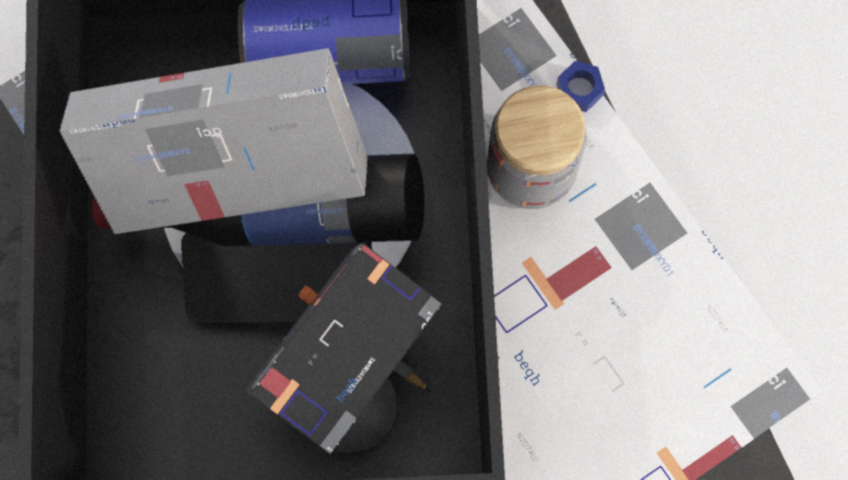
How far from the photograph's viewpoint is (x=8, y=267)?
1.21 metres

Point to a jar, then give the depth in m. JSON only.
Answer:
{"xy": [536, 147], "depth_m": 1.133}

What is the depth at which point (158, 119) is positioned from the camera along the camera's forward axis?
102.8cm

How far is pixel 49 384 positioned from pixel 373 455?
9.55 inches

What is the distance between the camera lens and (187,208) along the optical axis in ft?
3.56

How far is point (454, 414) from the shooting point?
1.18m

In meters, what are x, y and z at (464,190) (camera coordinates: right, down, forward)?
(0.030, -0.037, 1.223)

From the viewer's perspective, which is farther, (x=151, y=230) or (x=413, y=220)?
(x=151, y=230)

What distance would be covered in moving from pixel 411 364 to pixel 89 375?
0.24 m

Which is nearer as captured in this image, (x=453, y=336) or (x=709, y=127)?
(x=453, y=336)

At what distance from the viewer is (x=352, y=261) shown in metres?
1.04

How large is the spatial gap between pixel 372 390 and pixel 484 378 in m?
0.07

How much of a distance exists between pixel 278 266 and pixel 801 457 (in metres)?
0.91

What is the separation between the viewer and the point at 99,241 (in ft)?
3.98

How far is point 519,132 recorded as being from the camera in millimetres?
1136

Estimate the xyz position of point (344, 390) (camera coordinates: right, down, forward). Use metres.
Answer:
(-0.051, 0.096, 1.037)

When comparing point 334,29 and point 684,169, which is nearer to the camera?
point 334,29

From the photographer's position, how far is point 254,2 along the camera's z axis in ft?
3.88
